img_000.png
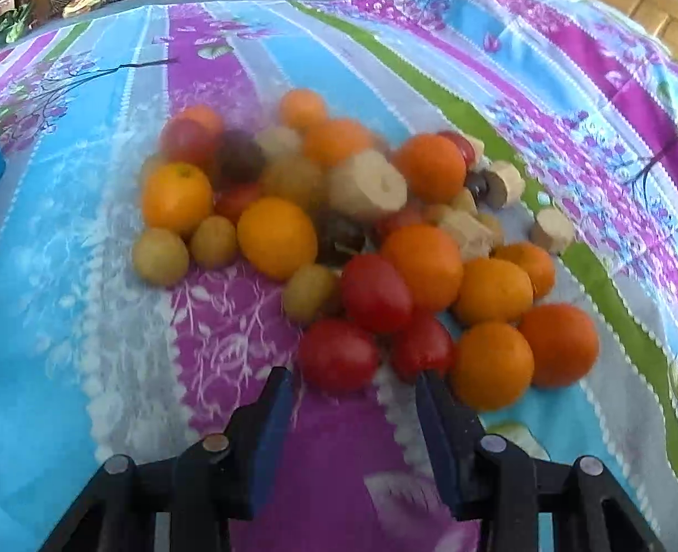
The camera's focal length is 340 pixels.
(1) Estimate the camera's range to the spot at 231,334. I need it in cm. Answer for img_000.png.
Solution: About 13.2 centimeters
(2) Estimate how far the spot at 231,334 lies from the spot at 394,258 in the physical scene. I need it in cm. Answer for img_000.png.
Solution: About 7.3 centimeters
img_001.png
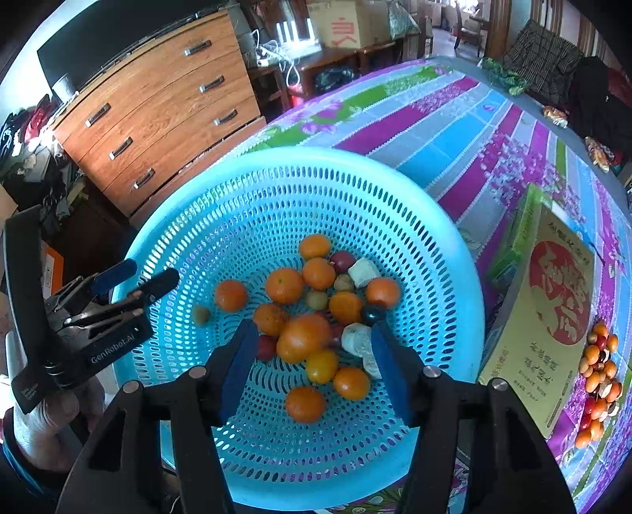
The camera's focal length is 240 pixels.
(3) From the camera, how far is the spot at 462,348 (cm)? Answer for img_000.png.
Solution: About 12.9 centimeters
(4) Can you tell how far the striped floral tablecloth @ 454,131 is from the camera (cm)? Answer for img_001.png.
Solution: About 41.3 centimeters
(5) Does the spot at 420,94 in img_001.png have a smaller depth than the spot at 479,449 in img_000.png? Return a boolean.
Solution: False
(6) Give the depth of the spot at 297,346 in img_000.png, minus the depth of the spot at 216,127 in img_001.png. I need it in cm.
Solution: -73.1 centimeters
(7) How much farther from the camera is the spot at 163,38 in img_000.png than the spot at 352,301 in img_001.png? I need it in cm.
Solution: 7.2 centimeters
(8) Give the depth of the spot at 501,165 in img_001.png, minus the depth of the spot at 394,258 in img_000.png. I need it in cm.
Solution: 22.7 centimeters
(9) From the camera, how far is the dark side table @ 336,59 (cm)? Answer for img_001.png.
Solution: About 90.7 centimeters
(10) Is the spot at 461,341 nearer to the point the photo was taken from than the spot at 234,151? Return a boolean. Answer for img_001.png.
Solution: True
